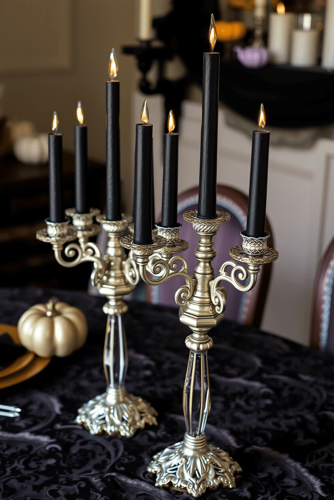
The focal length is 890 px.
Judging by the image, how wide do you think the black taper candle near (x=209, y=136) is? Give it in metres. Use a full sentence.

Width-wise, the black taper candle near (x=209, y=136) comes in at 0.020 metres.

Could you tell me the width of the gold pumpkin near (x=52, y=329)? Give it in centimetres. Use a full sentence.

The physical width of the gold pumpkin near (x=52, y=329) comes out to 12.6 centimetres.

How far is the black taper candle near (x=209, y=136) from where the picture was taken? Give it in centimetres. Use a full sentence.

The black taper candle near (x=209, y=136) lies at roughly 119.5 centimetres from the camera.

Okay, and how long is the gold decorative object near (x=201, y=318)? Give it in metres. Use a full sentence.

End to end, the gold decorative object near (x=201, y=318) spans about 0.418 metres.

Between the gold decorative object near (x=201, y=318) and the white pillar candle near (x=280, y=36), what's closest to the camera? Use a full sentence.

Comparing the gold decorative object near (x=201, y=318) with the white pillar candle near (x=280, y=36), the nearer to the camera is the gold decorative object.

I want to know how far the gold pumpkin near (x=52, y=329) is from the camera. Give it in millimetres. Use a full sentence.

The depth of the gold pumpkin near (x=52, y=329) is 1605 millimetres.

